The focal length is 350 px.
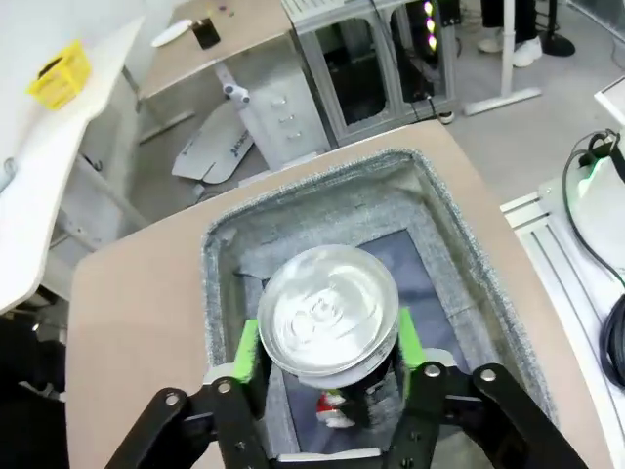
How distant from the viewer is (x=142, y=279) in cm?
43.3

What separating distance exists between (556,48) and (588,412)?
228.9 cm

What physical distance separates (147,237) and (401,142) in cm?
37.1

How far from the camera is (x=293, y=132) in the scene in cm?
158.7

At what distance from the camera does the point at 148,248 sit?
0.458 m

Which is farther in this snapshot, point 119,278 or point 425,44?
point 425,44

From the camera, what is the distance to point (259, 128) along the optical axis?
151.3cm

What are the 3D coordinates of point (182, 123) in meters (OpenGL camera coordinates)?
(-0.911, 0.810, -2.271)

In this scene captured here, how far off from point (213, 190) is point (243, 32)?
875 millimetres

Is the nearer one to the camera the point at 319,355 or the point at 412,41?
the point at 319,355

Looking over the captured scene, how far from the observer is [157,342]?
1.235ft

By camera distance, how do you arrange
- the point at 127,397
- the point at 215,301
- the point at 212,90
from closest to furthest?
the point at 215,301
the point at 127,397
the point at 212,90

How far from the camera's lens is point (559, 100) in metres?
1.443

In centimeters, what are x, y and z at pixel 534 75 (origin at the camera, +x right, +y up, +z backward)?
(125.5, 92.8, -157.9)

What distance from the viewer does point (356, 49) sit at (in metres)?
1.642

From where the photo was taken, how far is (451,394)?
0.097m

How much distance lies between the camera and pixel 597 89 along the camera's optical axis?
140.9cm

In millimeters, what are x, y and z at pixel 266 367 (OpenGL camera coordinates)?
(-17, -48, -126)

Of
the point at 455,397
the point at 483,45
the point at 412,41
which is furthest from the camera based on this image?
the point at 483,45

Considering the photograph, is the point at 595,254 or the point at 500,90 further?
the point at 500,90

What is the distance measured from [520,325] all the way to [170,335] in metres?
0.353

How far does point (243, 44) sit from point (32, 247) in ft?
2.988

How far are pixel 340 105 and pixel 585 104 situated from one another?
1.336 metres
